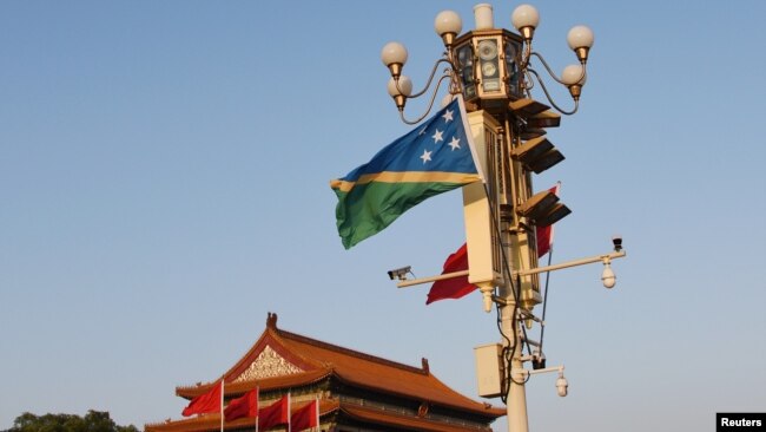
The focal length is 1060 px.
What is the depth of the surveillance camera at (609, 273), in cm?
1364.1
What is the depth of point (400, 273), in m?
15.039
